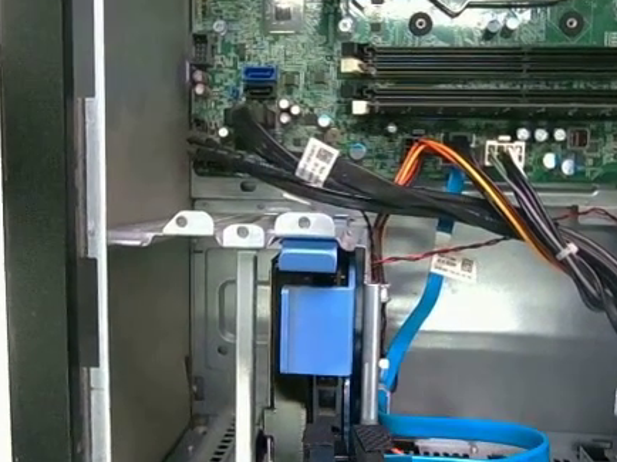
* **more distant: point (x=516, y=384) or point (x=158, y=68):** point (x=516, y=384)
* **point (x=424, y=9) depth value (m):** 0.29
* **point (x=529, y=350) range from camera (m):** 0.32
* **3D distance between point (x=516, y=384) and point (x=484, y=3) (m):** 0.21
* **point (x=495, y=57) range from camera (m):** 0.29
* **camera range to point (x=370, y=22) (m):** 0.30
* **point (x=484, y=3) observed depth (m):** 0.29
